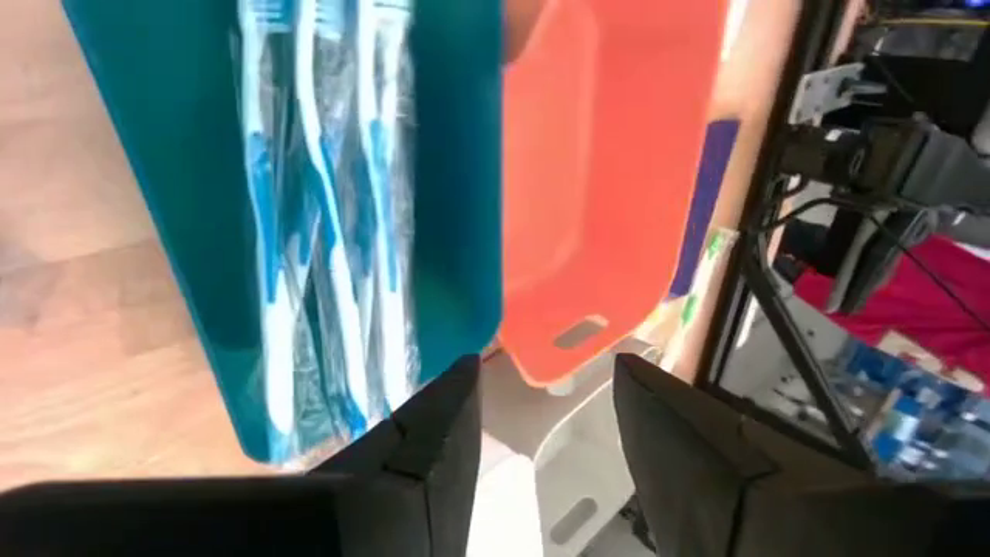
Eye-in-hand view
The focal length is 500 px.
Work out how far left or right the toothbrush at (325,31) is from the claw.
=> Left by 66 mm.
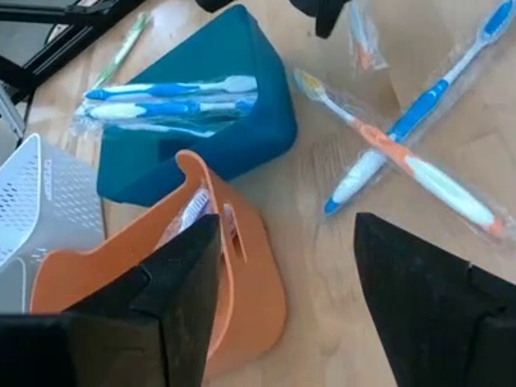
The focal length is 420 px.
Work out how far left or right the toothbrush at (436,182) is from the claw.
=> Right by 108 mm.
